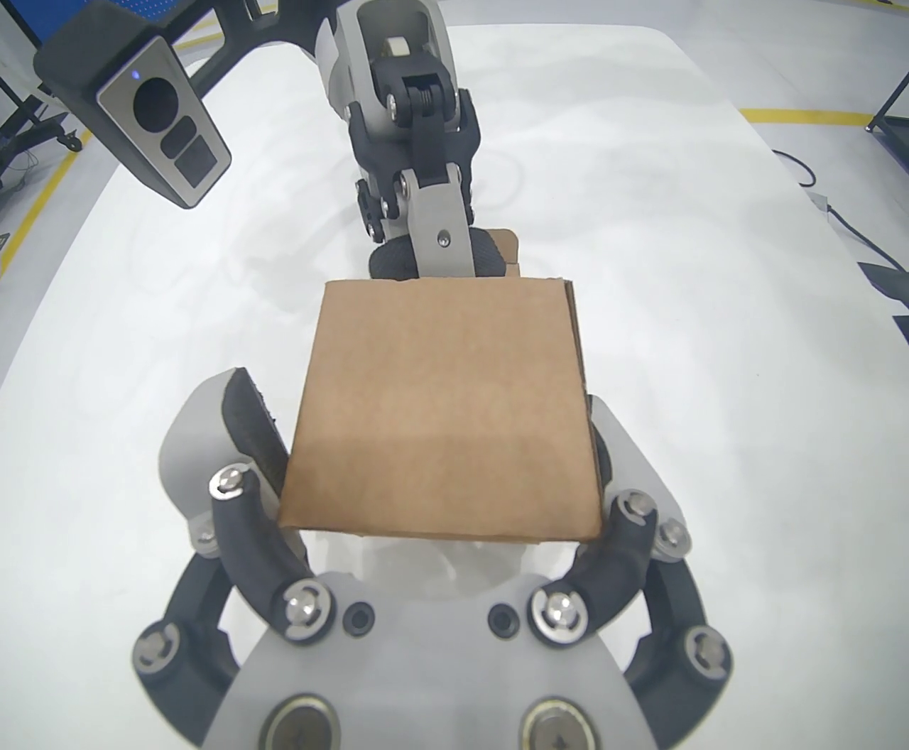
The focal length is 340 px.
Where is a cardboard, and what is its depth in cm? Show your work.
Position in the image: (443, 420)
Endpoints: (301, 402), (587, 412)
Size in the image = sqrt((587 - 301)^2 + (412 - 402)^2) = 286 px
Actual size ≈ 8.2 cm
Distance from the camera = focal length * actual size / size in the image = 340 * 8.2 / 286 = 9.7 cm
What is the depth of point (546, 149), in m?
0.272
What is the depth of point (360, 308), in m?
0.113
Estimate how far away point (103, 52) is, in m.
0.085
